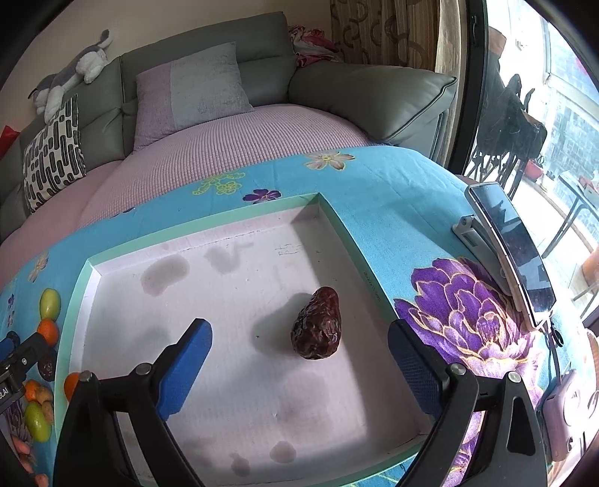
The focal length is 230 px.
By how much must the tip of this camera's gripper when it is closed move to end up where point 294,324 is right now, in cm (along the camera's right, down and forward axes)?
(-0.3, 0.7, 1.5)

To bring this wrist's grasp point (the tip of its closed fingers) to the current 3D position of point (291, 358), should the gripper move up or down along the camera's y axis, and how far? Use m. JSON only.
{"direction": "down", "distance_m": 0.032}

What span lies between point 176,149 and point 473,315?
0.60 meters

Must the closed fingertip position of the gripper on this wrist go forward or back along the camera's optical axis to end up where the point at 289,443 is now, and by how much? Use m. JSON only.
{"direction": "back", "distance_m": 0.022}

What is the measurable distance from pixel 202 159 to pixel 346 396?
43.6cm

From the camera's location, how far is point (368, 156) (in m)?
0.34

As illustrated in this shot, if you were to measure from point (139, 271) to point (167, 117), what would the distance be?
580 millimetres

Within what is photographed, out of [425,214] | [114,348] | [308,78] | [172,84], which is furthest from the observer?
[308,78]

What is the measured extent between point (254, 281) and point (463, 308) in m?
0.18

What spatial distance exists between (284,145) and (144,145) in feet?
1.61

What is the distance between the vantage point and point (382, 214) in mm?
240

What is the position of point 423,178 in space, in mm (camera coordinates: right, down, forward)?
(186, -118, 290)

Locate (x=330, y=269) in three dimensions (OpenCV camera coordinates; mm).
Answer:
(28, 10, 194)

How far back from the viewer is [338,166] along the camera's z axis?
1.046ft

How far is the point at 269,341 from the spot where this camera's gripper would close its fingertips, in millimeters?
41

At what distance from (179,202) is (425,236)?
0.32 meters

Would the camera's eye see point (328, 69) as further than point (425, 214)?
Yes

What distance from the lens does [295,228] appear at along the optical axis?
0.23 m

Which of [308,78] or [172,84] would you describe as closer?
[172,84]

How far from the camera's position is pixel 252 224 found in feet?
0.75

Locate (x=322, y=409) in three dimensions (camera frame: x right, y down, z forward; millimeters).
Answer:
(15, 96, 121)

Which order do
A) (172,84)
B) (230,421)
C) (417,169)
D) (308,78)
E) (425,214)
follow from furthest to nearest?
(308,78) → (172,84) → (417,169) → (425,214) → (230,421)

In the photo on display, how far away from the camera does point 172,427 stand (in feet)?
0.36

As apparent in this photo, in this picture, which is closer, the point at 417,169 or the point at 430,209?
the point at 430,209

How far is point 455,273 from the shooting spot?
0.18 m

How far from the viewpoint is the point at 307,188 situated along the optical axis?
28.3 cm

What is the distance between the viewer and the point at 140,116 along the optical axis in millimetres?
506
